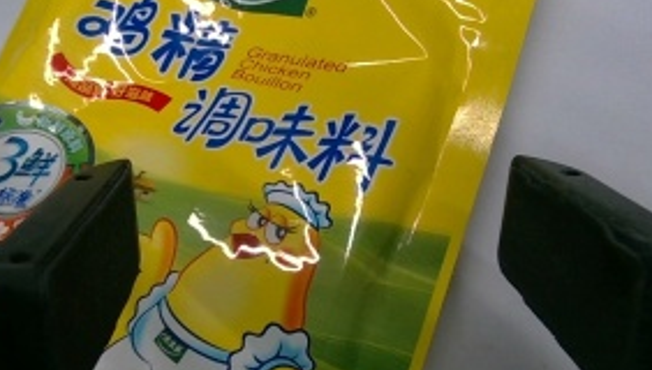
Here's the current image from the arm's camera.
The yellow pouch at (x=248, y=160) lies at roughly 12.7 cm from the camera.
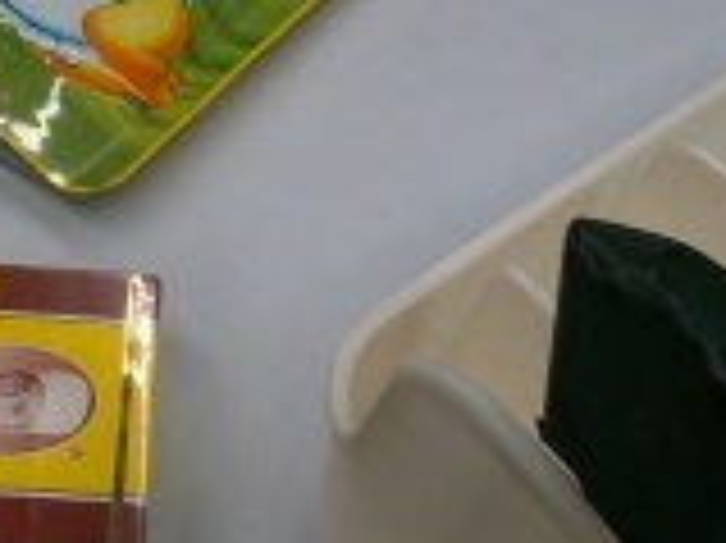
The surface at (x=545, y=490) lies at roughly 9.5 cm from the camera.
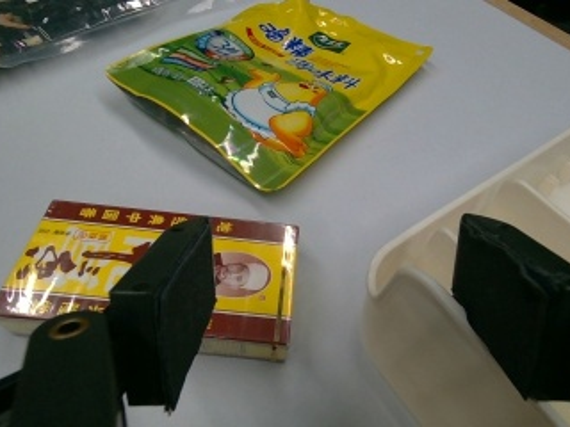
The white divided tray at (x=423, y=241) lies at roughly 16.1 cm from the camera.
